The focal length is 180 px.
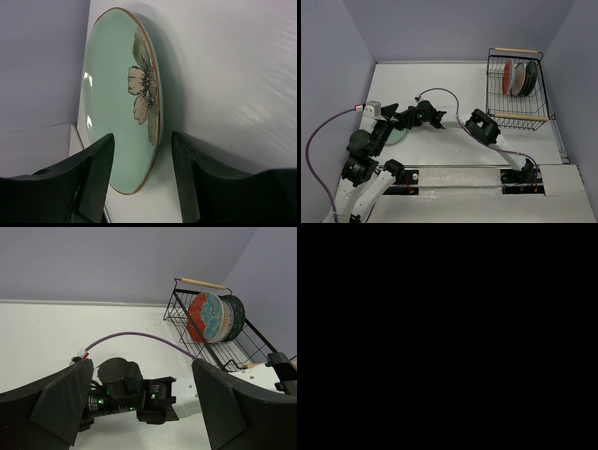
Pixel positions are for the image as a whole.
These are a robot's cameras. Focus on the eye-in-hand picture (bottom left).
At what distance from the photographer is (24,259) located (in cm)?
58.0

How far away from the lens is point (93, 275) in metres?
0.711

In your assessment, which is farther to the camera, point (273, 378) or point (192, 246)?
point (192, 246)

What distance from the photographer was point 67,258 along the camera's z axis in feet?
2.057

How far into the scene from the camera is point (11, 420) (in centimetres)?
6.3

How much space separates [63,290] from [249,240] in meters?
0.886

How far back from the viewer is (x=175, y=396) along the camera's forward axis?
0.320 meters

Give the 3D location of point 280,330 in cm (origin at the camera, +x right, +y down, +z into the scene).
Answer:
(55.9, -4.6, 76.5)

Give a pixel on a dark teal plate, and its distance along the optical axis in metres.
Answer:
(237, 315), 0.682 metres

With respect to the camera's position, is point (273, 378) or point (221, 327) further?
point (221, 327)

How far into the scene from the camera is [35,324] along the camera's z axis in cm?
57.3

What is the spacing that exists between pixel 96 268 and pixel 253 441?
74.4 centimetres

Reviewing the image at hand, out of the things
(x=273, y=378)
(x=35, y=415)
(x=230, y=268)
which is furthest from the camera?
(x=230, y=268)

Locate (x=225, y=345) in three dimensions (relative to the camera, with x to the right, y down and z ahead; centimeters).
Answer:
(35.2, 2.3, 84.2)

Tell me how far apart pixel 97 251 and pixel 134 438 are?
0.615 meters

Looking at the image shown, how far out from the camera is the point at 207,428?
0.384ft

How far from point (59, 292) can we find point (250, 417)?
0.782 metres

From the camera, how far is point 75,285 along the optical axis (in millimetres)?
713
